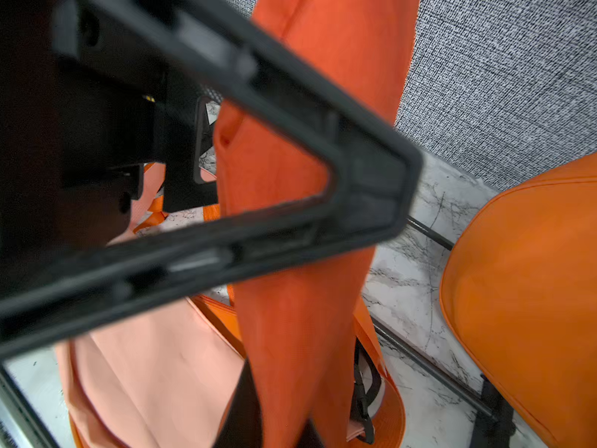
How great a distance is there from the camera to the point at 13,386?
0.260 m

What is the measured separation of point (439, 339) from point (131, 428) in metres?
0.391

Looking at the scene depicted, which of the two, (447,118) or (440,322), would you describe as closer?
(440,322)

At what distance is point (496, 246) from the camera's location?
0.295m

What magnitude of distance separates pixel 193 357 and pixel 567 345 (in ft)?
1.172

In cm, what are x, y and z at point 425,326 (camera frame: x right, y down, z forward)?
(18.3, 14.0, 39.5)

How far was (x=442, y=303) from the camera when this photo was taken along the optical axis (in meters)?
0.367

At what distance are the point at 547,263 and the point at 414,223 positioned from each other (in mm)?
220

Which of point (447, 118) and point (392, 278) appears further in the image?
point (447, 118)

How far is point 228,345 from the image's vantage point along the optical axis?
0.279m

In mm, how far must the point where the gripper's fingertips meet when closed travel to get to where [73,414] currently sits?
223

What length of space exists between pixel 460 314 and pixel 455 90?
1.293ft

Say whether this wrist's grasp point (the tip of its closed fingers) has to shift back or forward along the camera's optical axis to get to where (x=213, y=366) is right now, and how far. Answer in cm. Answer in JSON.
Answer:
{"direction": "forward", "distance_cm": 16.2}

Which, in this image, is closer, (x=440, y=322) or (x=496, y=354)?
(x=496, y=354)

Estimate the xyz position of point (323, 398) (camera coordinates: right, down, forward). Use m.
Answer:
(0.007, 0.053, 0.085)

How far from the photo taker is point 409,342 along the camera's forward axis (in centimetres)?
38.0

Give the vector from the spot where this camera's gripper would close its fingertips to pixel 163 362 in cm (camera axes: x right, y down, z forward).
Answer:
(-12.3, 7.9, 14.0)

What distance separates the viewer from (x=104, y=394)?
0.204 metres

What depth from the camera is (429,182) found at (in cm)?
54.0

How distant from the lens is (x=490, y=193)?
0.552m

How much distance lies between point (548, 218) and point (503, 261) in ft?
0.180

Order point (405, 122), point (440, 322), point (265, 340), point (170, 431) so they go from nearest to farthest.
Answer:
1. point (265, 340)
2. point (170, 431)
3. point (440, 322)
4. point (405, 122)

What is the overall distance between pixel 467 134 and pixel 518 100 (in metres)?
0.086

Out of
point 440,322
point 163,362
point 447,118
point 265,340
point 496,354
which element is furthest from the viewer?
point 447,118

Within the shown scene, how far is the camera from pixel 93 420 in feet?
0.642

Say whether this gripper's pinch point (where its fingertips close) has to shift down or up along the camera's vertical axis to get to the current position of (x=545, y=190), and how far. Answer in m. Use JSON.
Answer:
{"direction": "up", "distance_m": 0.078}

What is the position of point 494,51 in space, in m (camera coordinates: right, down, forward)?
(0.320, -0.267, 0.449)
